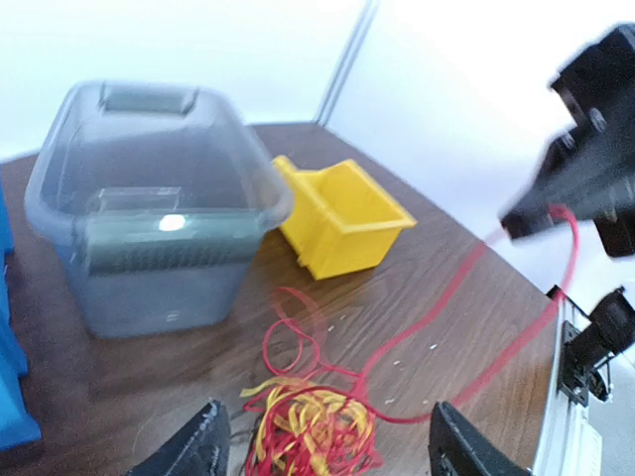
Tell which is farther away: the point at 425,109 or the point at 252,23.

It would be the point at 425,109.

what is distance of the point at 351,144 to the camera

I'd say 76.5 cm.

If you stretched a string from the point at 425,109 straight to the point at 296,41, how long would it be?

Best guess: 32.0 cm.

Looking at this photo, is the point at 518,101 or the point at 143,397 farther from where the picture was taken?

The point at 518,101 is the farther one.

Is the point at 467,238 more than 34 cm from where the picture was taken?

Yep.

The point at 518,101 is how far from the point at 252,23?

53.8 cm or so.

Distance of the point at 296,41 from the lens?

It's about 60.9 cm away.

